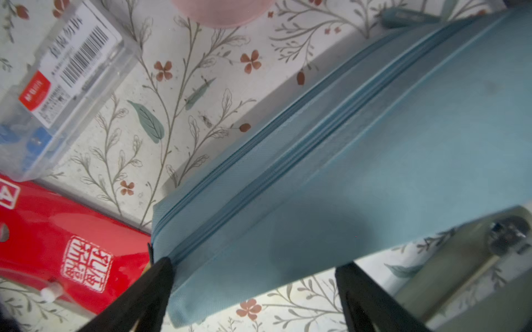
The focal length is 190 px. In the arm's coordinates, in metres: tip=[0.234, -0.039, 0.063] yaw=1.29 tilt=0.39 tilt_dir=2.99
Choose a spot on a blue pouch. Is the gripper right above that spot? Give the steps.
Blue pouch: at (396, 153)
Going straight down, the gripper lands at: (258, 225)
Error right in the picture ≈ 0.055 m
Error up in the picture ≈ 0.054 m
Picture right, in the arm's axes = (cos(yaw), sin(yaw)) = (cos(1.29), sin(1.29)) = (0.277, 0.961)
Picture up, in the arm's axes = (-sin(yaw), cos(yaw)) = (-0.961, 0.277)
Move = error right * picture right + error up * picture up = 0.055 * (0.277, 0.961) + 0.054 * (-0.961, 0.277) = (-0.037, 0.068) m
New position = tip + move = (0.234, -0.039) + (-0.037, 0.068) = (0.197, 0.029) m
Distance to move = sqrt((-0.037)^2 + 0.068^2) = 0.077 m
Lined up (within 0.02 m)? 0.077 >= 0.02, so no
